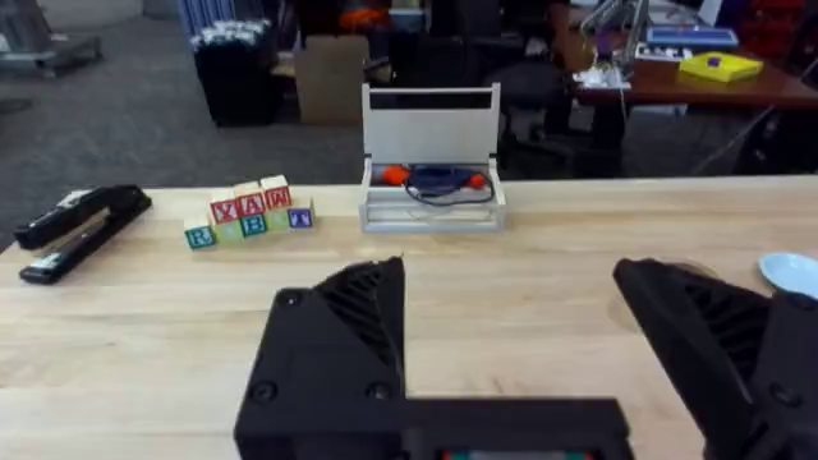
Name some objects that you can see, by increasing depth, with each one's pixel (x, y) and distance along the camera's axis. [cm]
- brown wooden desk: [147, 349]; 44.7 cm
- white plate: [794, 272]; 51.6 cm
- wooden letter block: [224, 207]; 56.4 cm
- wooden letter block: [198, 233]; 56.6 cm
- black stapler: [72, 230]; 56.9 cm
- wooden letter block: [249, 196]; 57.1 cm
- wooden letter block: [275, 189]; 58.3 cm
- wooden letter block: [229, 231]; 58.3 cm
- wooden letter block: [251, 225]; 59.2 cm
- wooden letter block: [300, 214]; 60.2 cm
- wooden letter block: [276, 220]; 60.5 cm
- white box: [456, 137]; 64.2 cm
- yellow box: [721, 67]; 142.5 cm
- brown wooden desk: [652, 82]; 143.2 cm
- black office chair: [537, 83]; 209.3 cm
- cardboard box: [329, 72]; 307.2 cm
- black trash bin: [239, 86]; 309.0 cm

